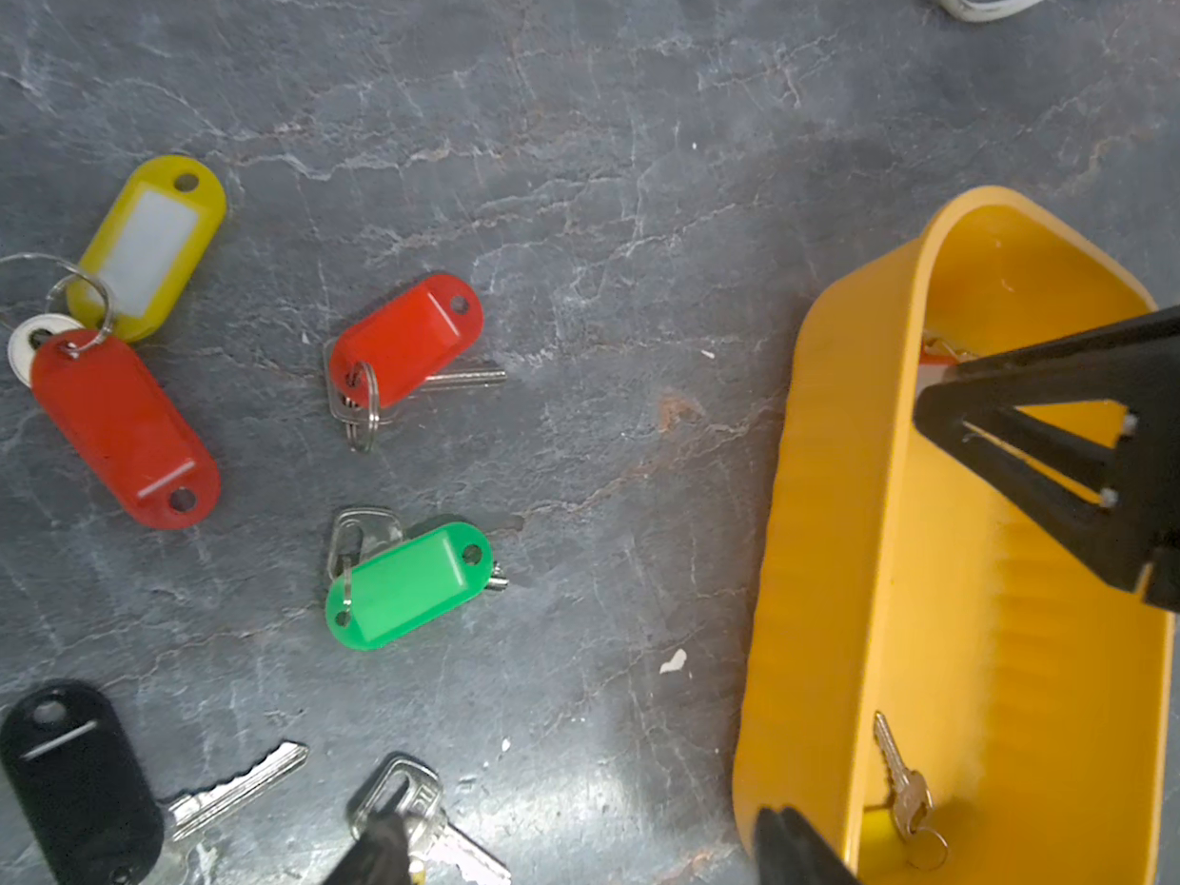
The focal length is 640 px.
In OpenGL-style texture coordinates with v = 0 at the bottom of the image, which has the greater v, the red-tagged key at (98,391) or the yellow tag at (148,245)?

The yellow tag

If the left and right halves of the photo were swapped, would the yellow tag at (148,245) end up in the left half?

No

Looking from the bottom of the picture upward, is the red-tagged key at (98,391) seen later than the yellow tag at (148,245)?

No

